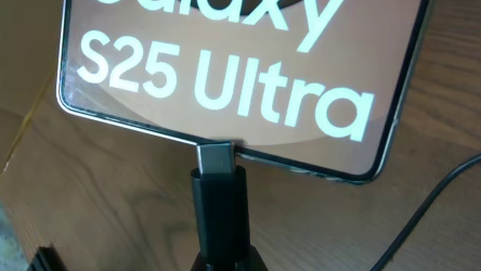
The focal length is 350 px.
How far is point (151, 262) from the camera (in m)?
0.446
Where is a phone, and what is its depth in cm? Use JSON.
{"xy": [245, 49], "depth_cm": 7.1}
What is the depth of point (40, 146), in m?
0.766
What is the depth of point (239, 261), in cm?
8.4
